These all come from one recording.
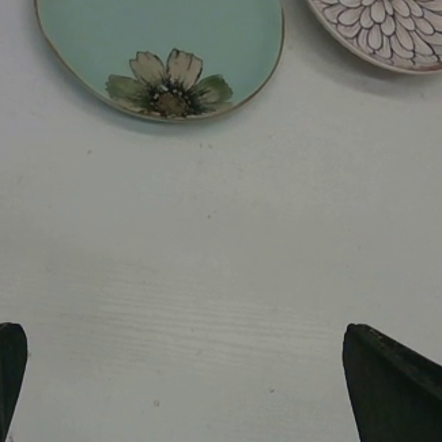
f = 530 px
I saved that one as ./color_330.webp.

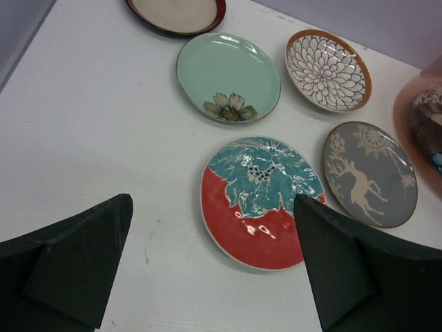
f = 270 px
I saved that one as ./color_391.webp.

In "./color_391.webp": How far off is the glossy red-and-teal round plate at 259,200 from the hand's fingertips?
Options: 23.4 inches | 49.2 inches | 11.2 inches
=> 11.2 inches
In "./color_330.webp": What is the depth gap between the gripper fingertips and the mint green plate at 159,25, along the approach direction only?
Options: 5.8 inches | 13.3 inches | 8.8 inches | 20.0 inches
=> 13.3 inches
